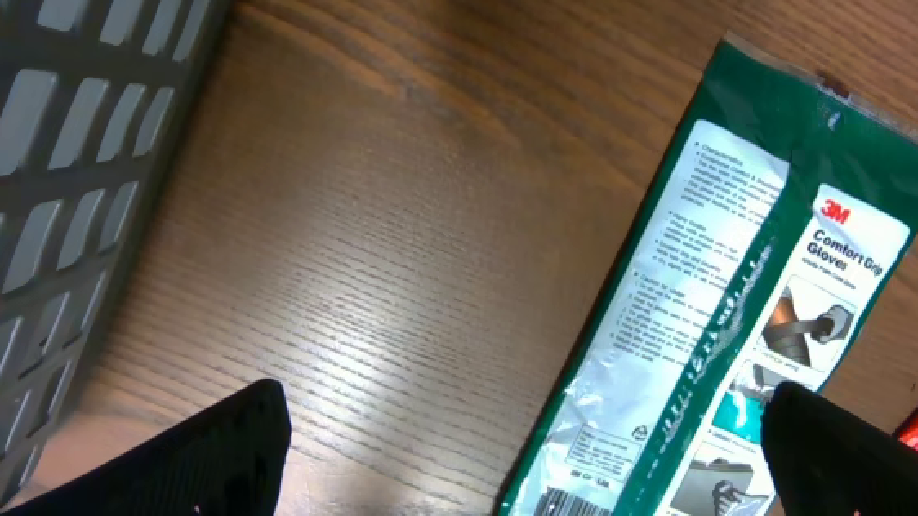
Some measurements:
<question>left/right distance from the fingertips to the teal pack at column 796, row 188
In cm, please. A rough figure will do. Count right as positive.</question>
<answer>13</answer>
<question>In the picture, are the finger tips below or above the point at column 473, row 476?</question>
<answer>above</answer>
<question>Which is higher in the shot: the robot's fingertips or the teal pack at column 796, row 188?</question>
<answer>the teal pack at column 796, row 188</answer>
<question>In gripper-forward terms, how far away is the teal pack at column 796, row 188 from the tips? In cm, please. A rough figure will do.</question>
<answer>17</answer>
